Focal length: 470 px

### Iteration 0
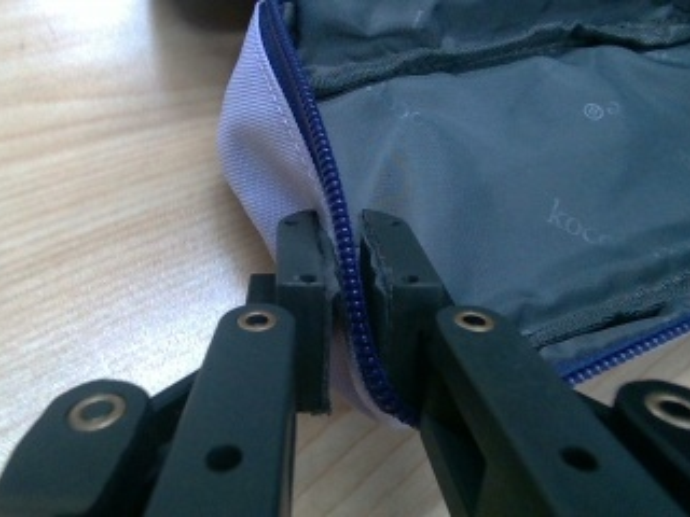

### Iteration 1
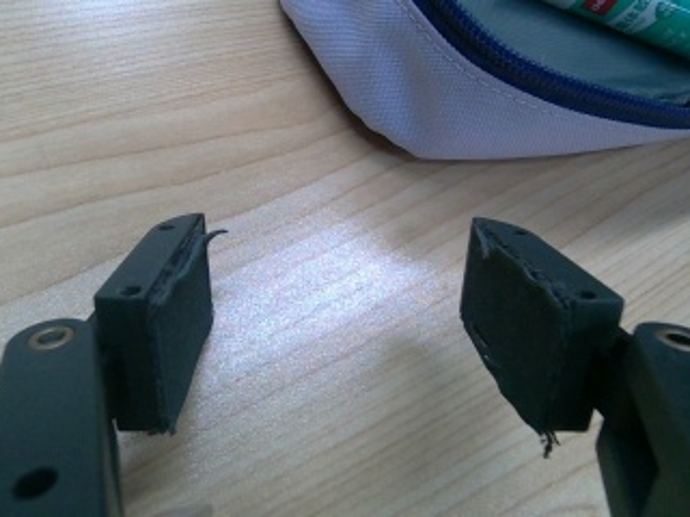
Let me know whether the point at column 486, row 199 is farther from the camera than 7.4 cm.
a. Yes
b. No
a

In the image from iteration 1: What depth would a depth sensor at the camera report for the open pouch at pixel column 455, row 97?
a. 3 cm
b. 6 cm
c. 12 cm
c

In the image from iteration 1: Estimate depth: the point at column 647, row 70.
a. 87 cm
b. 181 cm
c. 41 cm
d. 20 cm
d

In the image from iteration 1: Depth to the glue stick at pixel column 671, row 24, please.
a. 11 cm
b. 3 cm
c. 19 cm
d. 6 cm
c

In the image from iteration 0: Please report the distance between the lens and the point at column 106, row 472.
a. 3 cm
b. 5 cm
b

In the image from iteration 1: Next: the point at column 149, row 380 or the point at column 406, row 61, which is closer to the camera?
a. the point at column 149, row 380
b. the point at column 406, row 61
a

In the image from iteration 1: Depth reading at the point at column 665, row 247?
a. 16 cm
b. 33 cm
a

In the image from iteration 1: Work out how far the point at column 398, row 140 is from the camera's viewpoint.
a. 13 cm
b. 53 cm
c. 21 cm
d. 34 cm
a

